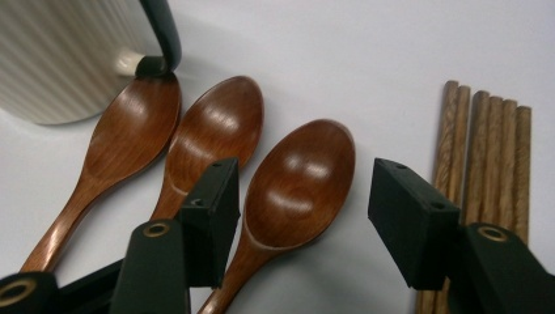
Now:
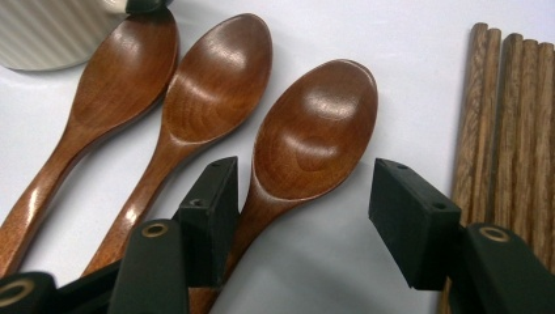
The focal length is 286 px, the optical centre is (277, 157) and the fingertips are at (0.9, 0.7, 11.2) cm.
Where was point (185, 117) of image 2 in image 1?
[185, 169]
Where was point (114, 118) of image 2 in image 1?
[122, 170]
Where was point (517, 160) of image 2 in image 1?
[483, 211]
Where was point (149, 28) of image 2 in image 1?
[155, 86]
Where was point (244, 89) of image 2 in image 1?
[238, 144]
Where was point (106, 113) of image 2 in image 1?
[115, 164]
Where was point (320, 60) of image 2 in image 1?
[305, 119]
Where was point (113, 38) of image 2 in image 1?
[123, 96]
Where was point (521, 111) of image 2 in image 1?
[487, 164]
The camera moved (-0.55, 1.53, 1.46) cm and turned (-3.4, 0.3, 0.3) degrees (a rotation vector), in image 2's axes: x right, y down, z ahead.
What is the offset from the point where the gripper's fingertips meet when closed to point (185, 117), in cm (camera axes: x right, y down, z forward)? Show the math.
Match in image 1: (185, 169)
Lens distortion: small
With the camera's turn undone = (185, 169) rotated by (3.4, -0.3, -0.3) degrees = (183, 153)
Shift in y = 153 - 117 = 36 px
Pixels from centre = 153 - 157 = -4 px
Depth = (focal length * move down - pixels from centre * move ahead) / shift = (286 * 1.53 - (-4) * 1.46) / 36 = (437.58 - (-5.84)) / 36 = 443.42 / 36 = 12.3 cm
Right of the camera = (x - centre x) * depth / focal length = (185 - 277) * 12.3 / 286 = -4.0 cm
Down from the camera = (y - centre y) * depth / focal length = (117 - 157) * 12.3 / 286 = -1.7 cm
Offset = (right, down, depth) - fingertips = (-4.0, -1.7, 12.3) - (0.9, 0.7, 11.2) = (-4.9, -2.4, 1.1) cm
Is that point where the fingertips would close? no
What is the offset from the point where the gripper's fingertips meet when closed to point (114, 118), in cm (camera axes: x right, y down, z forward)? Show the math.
Match in image 1: (122, 170)
Lens distortion: small
With the camera's turn undone = (122, 170) rotated by (3.4, -0.3, -0.3) degrees = (120, 154)
Shift in y = 154 - 118 = 36 px
Pixels from centre = 154 - 157 = -3 px
Depth = (focal length * move down - pixels from centre * move ahead) / shift = (286 * 1.53 - (-3) * 1.46) / 36 = (437.58 - (-4.38)) / 36 = 441.96 / 36 = 12.3 cm
Right of the camera = (x - centre x) * depth / focal length = (114 - 277) * 12.3 / 286 = -7.0 cm
Down from the camera = (y - centre y) * depth / focal length = (118 - 157) * 12.3 / 286 = -1.7 cm
Offset = (right, down, depth) - fingertips = (-7.0, -1.7, 12.3) - (0.9, 0.7, 11.2) = (-7.9, -2.4, 1.1) cm
Is that point where the fingertips would close? no
